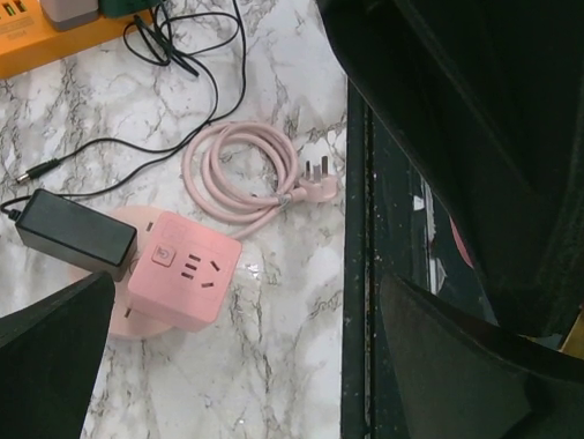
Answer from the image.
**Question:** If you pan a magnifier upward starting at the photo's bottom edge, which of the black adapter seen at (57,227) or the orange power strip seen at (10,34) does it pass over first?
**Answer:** the black adapter

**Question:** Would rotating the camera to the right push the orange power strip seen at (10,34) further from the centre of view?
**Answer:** yes

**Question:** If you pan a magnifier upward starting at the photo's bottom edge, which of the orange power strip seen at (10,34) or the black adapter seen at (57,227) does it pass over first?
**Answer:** the black adapter

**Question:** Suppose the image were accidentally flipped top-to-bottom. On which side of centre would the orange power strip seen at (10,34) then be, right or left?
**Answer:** left

